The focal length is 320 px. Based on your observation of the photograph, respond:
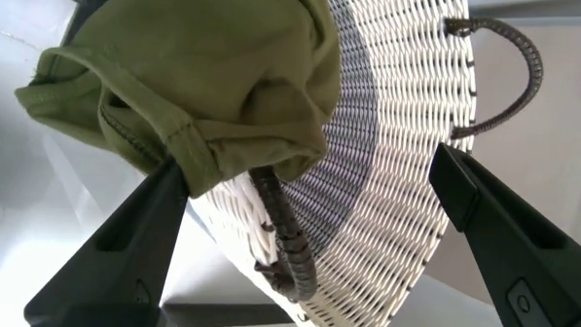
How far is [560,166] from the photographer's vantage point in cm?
78.2

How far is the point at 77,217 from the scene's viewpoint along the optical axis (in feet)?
1.740

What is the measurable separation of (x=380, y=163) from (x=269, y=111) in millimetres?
365

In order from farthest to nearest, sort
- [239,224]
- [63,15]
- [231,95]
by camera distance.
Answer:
[63,15] > [239,224] > [231,95]

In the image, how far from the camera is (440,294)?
33.28 inches

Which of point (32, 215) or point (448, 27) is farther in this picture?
point (32, 215)

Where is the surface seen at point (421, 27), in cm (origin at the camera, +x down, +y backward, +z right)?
(-16.2, -37.4, 15.6)

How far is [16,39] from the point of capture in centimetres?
43.1

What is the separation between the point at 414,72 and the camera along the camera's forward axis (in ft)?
1.371

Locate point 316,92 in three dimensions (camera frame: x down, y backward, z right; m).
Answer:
(-0.043, -0.193, 0.016)

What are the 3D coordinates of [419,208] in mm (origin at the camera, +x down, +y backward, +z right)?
(65, -451, 185)

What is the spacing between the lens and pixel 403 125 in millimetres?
468

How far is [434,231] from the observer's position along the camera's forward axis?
42.9cm

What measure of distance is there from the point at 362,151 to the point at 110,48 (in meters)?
0.419

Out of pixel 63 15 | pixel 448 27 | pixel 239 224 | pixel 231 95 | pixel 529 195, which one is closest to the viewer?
pixel 231 95

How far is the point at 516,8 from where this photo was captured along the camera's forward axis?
3.414ft

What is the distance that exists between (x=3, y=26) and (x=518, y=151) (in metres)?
1.092

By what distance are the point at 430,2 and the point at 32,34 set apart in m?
0.528

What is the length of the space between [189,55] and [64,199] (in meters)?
0.480

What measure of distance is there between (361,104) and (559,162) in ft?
2.062

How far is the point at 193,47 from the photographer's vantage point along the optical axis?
0.172 meters

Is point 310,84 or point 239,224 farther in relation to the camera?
point 239,224

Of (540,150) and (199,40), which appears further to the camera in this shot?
(540,150)
